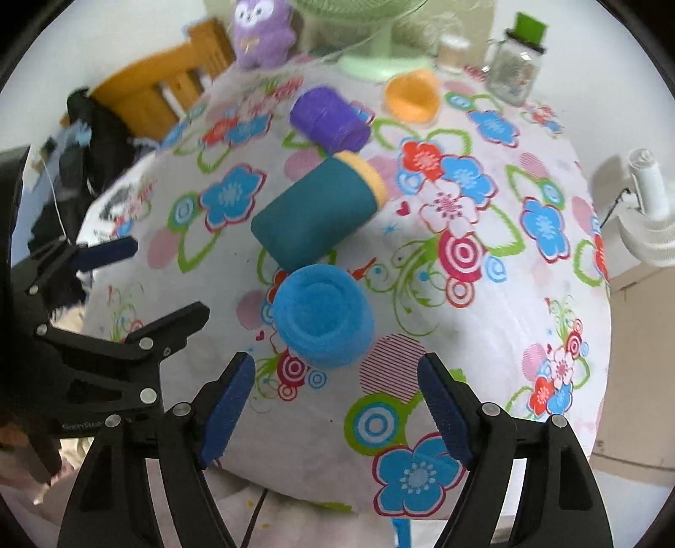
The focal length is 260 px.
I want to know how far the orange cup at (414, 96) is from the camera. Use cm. 25.3 centimetres.
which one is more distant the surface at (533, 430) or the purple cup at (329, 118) The purple cup at (329, 118).
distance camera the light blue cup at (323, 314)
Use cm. 14.5 centimetres.
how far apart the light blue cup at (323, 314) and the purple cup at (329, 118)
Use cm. 20.6 centimetres.
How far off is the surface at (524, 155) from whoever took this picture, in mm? 255 millimetres.
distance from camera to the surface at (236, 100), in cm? 34.2 centimetres.
